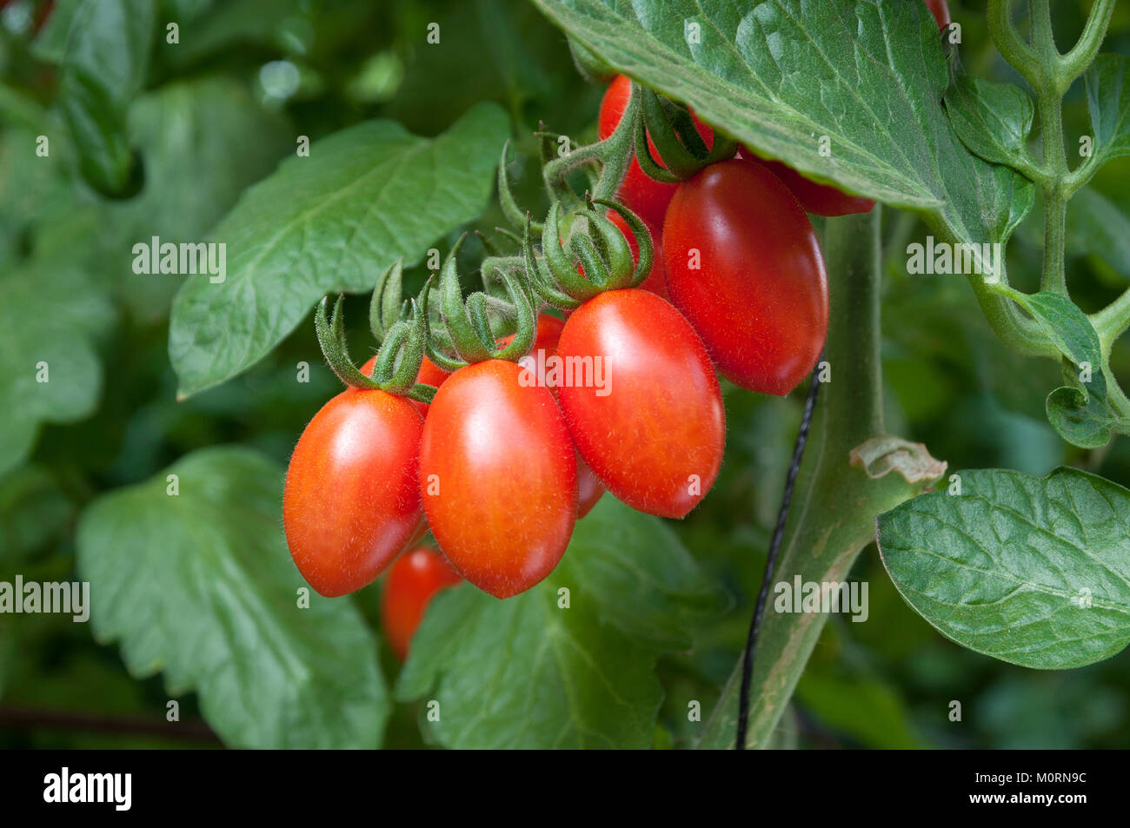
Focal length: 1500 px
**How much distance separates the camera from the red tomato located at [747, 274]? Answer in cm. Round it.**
25 centimeters

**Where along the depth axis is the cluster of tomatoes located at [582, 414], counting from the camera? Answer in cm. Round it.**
24 centimeters

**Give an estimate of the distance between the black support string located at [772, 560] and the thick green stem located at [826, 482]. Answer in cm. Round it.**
2 centimeters

